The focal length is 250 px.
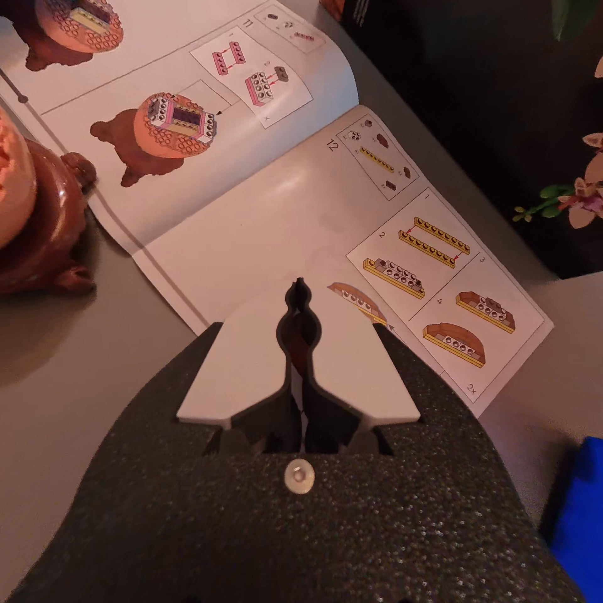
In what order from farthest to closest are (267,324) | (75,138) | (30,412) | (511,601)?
(75,138) > (30,412) > (267,324) > (511,601)

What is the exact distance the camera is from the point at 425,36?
0.147 metres

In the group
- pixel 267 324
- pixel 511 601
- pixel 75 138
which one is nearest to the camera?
pixel 511 601

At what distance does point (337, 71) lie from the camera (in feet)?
0.552

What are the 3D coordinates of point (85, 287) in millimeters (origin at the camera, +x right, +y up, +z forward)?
(-107, 7, 126)

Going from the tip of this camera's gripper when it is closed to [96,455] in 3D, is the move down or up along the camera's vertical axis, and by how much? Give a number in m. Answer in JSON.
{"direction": "down", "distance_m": 0.044}

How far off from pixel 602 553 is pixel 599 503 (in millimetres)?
21

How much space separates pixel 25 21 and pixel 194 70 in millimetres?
98

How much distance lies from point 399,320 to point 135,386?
148 mm

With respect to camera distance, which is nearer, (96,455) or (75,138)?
(96,455)

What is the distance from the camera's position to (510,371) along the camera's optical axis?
0.515 feet

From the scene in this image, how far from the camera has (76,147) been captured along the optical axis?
0.142 meters

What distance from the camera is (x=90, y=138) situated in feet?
0.470

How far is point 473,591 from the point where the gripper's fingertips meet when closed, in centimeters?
12.1

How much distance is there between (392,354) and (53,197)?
0.491 feet

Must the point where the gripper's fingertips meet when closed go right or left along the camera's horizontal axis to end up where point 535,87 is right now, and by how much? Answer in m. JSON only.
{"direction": "right", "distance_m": 0.117}

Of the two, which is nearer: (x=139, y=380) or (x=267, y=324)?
(x=267, y=324)

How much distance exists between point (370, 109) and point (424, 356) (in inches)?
6.67

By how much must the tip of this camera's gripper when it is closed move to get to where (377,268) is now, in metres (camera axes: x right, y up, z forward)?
(0.049, 0.010, 0.013)

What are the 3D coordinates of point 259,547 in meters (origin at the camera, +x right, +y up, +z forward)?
(-0.007, -0.040, 0.041)

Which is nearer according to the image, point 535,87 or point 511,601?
point 511,601

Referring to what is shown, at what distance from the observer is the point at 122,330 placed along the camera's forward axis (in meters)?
0.130

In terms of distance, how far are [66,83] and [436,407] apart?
244 millimetres

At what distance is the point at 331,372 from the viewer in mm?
75

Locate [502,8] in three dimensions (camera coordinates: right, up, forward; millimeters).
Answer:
(93, 136, 117)

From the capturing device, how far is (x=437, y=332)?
0.155m

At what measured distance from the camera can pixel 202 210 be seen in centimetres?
14.6
